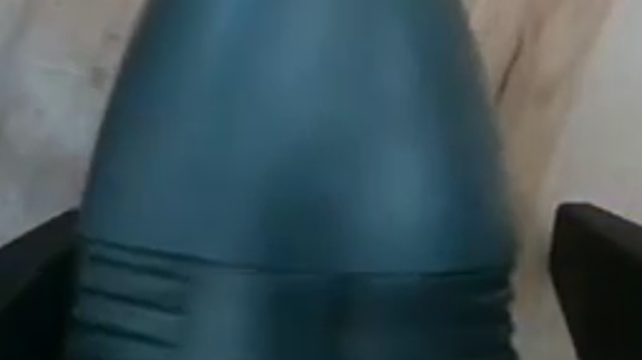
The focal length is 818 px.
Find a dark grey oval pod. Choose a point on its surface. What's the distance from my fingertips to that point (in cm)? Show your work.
Where the fingertips would meet: at (339, 232), depth ~ 11.0 cm
Dark grey oval pod: at (296, 182), depth ~ 7.6 cm
Ahead = object depth - fingertip depth = 7.6 - 11.0 = -3.4 cm
Right of the fingertips ~ -0.7 cm
Down from the fingertips ~ -1.0 cm
Total distance = sqrt(ahead**2 + right**2 + down**2) = sqrt((-3.4)**2 + (-0.7)**2 + (-1.0)**2) = 3.6 cm
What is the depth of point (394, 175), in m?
0.078
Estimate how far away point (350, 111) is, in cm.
7.8
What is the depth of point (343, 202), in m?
0.076
